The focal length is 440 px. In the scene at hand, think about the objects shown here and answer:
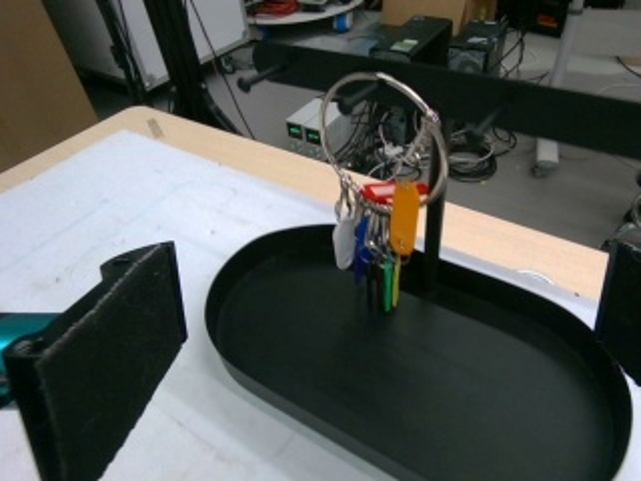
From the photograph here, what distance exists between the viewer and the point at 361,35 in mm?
2683

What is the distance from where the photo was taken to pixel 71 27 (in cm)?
208.7

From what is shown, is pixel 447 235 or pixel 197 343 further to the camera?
pixel 447 235

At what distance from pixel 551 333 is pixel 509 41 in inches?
100.81

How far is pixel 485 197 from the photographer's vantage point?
1462mm

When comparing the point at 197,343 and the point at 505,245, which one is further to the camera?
the point at 505,245

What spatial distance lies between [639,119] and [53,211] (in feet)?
1.746

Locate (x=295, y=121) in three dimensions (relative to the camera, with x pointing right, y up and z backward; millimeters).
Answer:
(-90, 442, -1623)

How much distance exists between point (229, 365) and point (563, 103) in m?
0.248

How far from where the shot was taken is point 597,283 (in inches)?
14.45

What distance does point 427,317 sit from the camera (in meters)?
0.339

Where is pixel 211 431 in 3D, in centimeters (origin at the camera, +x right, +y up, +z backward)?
(-7.2, -12.7, -29.1)

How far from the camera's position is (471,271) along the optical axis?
1.082ft

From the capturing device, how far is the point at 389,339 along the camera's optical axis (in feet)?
1.076

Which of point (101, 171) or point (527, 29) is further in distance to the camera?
point (527, 29)

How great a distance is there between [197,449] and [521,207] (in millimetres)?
1374

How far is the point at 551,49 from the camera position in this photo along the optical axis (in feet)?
7.574

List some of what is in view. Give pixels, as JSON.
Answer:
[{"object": "large metal key ring", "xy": [383, 129]}]
